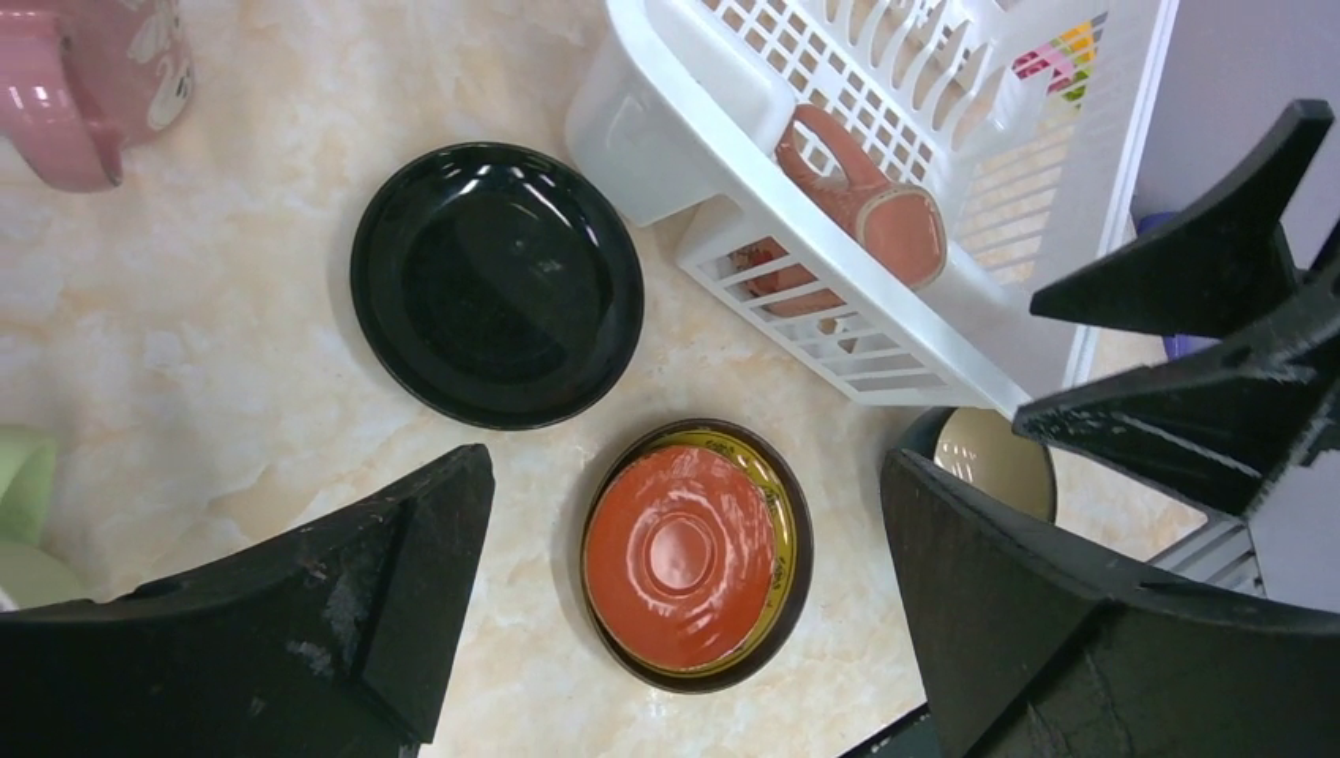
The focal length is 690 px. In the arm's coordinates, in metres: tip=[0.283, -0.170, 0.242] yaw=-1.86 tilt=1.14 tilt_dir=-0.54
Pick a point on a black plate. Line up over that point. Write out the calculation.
Black plate: pixel (496, 283)
Where the gripper would land: (469, 496)
Error right in the picture ≈ 0.004 m
Error up in the picture ≈ 0.109 m
Picture right, in the arm's axes = (cos(yaw), sin(yaw)) = (cos(-1.86), sin(-1.86)) = (-0.285, -0.958)
Picture up, in the arm's axes = (-sin(yaw), cos(yaw)) = (0.958, -0.285)
Move = error right × picture right + error up × picture up = 0.004 × (-0.285, -0.958) + 0.109 × (0.958, -0.285) = (0.103, -0.035) m
Goal = tip + move = (0.283, -0.170) + (0.103, -0.035) = (0.386, -0.205) m
Length of the move = √(0.103² + (-0.035)²) = 0.109 m
Lined up before the move (within 0.02 m)? 0.109 ≥ 0.02, so no
